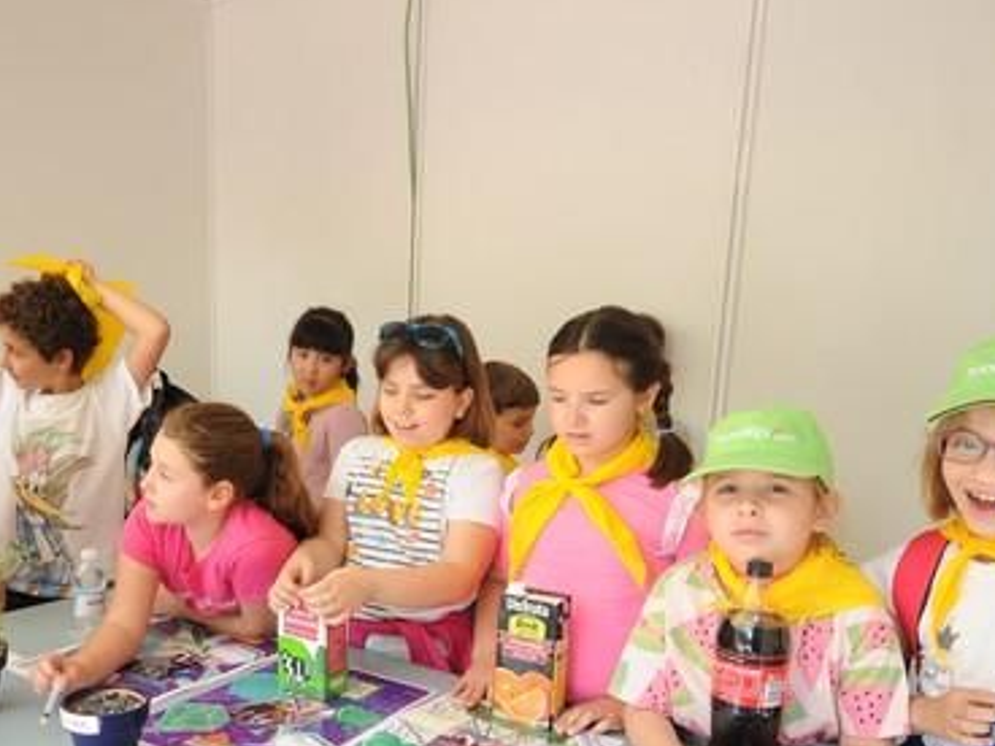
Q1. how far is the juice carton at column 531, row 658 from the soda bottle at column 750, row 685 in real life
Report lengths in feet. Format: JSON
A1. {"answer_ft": 0.9}

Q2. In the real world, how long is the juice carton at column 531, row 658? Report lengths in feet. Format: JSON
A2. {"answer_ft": 0.6}

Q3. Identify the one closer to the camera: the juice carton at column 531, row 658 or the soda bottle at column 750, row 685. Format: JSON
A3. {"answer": "soda bottle"}

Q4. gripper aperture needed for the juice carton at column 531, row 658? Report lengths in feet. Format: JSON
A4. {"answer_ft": 0.3}

